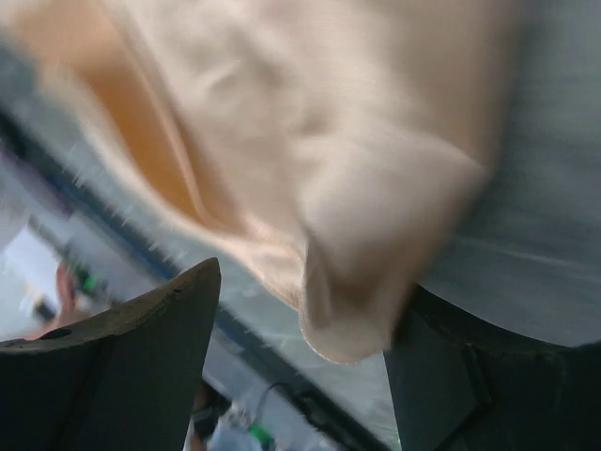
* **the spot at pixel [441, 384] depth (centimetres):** 7.3
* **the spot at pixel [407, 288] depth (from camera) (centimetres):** 11.1
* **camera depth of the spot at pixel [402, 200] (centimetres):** 11.2
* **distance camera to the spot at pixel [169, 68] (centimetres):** 15.4
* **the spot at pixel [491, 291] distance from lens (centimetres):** 12.4
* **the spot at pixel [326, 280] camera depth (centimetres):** 13.1
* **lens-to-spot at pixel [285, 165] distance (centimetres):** 13.9
